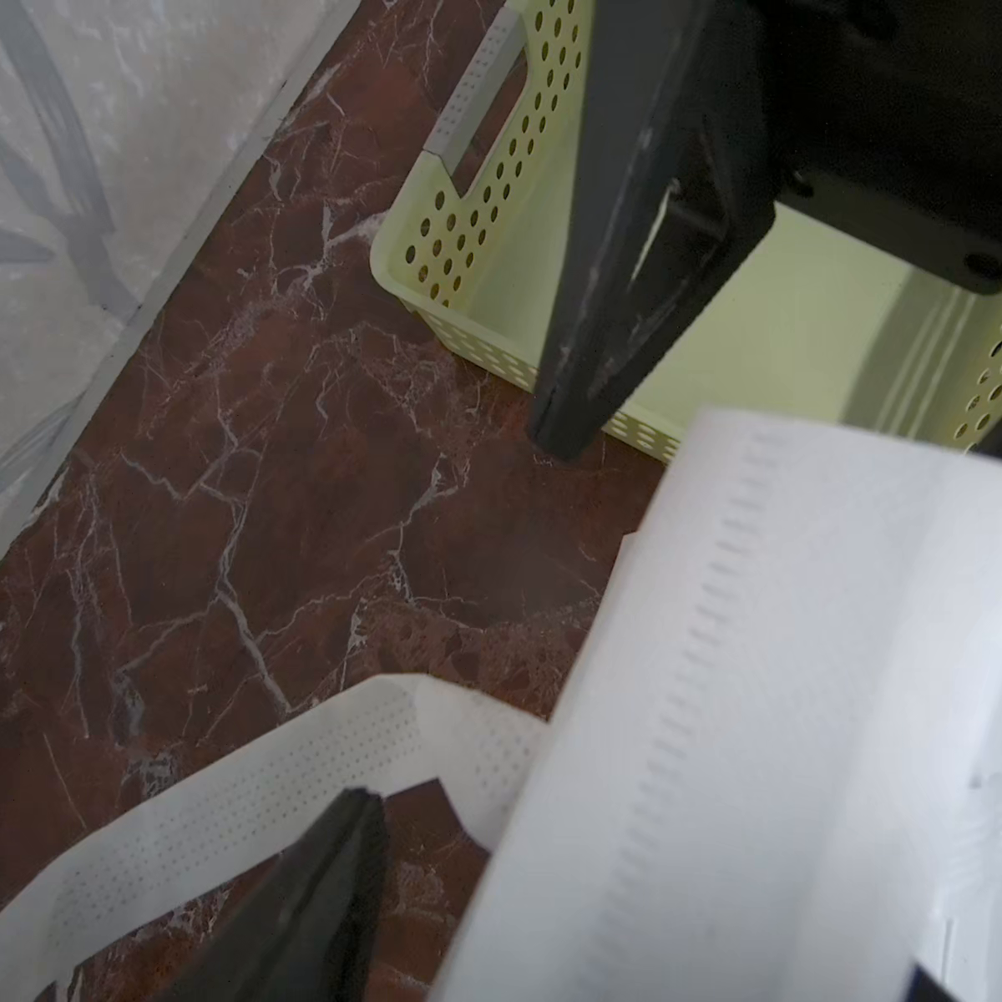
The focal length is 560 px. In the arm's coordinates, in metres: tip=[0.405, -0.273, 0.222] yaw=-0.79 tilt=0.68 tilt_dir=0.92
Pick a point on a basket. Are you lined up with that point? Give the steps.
Basket: at (835, 336)
Where the gripper would land if it went straight down: (551, 814)
Gap right in the image ~ 0.136 m
Gap up in the image ~ 0.177 m
Image right, in the arm's axes = (cos(yaw), sin(yaw)) = (cos(-0.79), sin(-0.79)) = (0.704, -0.710)
Image up, in the arm's axes = (-sin(yaw), cos(yaw)) = (0.710, 0.704)
Move = gap right * image right + gap up * image up = 0.136 * (0.704, -0.710) + 0.177 * (0.710, 0.704) = (0.221, 0.028) m
New position = tip + move = (0.405, -0.273) + (0.221, 0.028) = (0.626, -0.245) m
Distance to move = sqrt(0.221**2 + 0.028**2) = 0.223 m
Lined up (within 0.02 m)? 0.223 >= 0.02, so no
